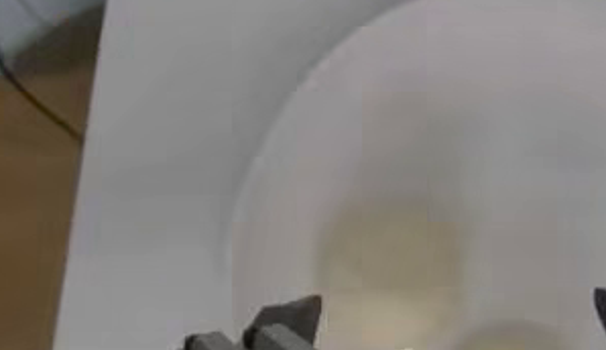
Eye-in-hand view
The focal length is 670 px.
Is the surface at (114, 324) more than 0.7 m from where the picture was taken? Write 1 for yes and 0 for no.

0

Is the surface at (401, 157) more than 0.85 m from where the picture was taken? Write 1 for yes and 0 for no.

0

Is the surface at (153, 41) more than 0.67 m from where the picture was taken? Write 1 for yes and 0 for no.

0

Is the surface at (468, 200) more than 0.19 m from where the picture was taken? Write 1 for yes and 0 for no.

1

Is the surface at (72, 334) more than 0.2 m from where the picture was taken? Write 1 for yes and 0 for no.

1

